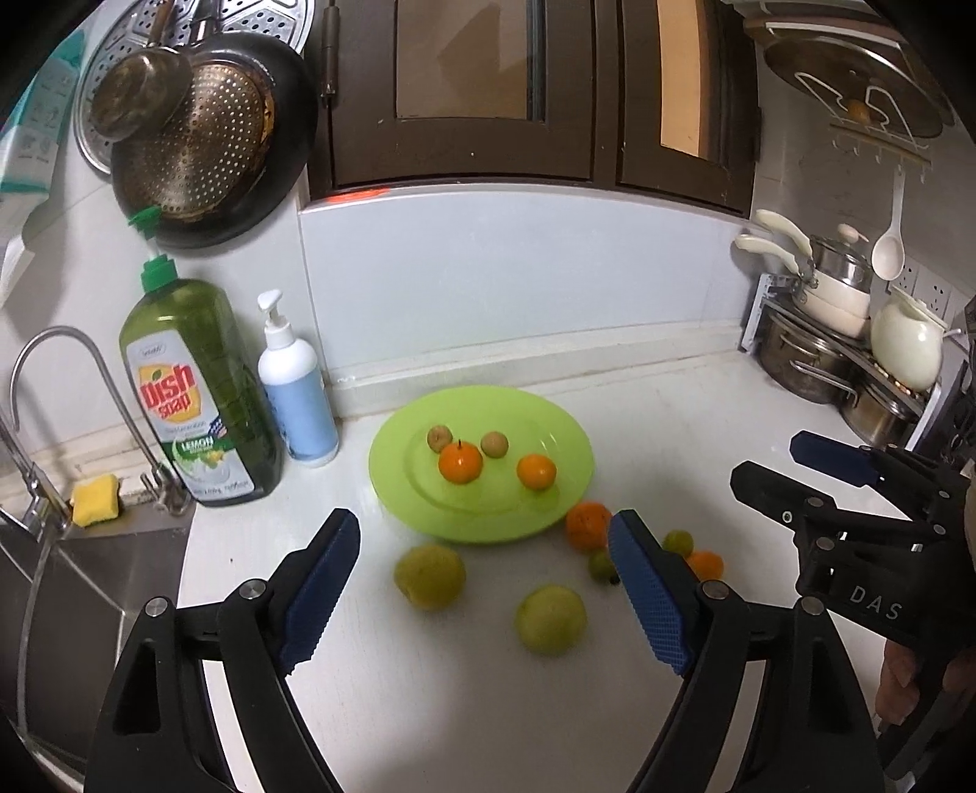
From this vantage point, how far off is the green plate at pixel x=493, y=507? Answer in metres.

0.326

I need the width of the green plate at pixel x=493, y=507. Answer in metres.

0.217

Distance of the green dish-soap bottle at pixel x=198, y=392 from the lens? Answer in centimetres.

24.1

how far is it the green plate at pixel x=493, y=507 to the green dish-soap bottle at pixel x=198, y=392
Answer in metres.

0.275

